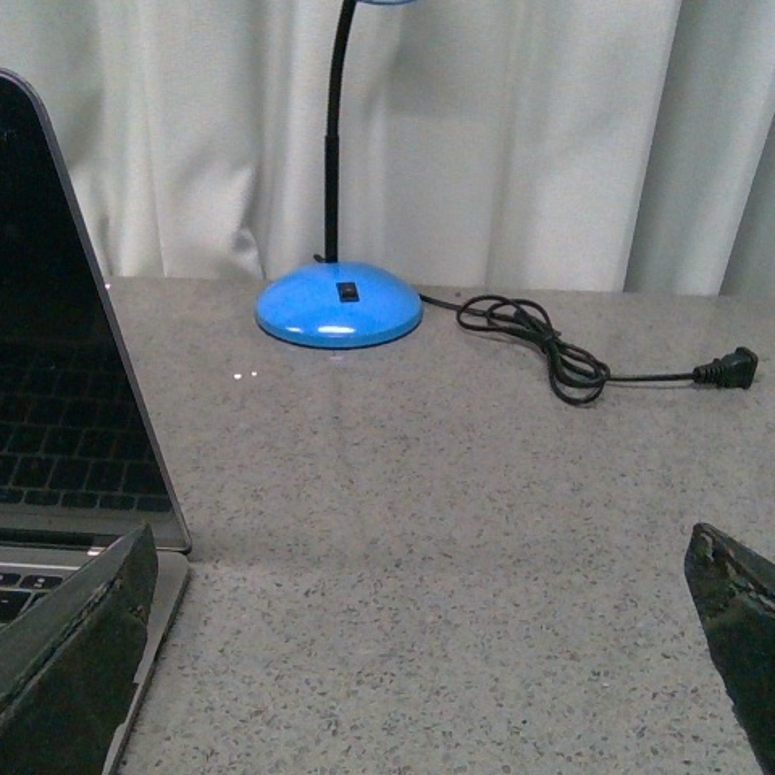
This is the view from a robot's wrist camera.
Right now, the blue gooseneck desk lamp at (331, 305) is 42.5 centimeters from the gripper tips.
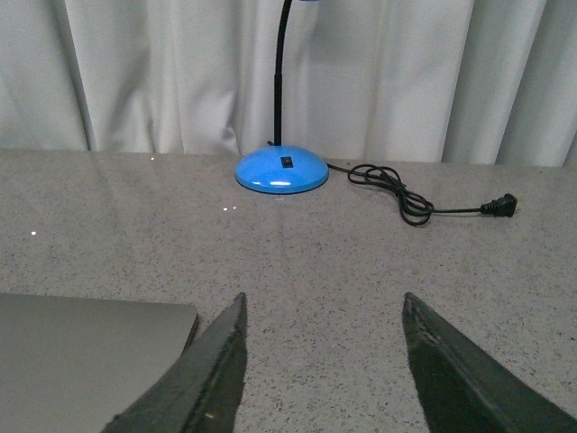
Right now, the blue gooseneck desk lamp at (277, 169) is 42.2 centimeters from the gripper tips.
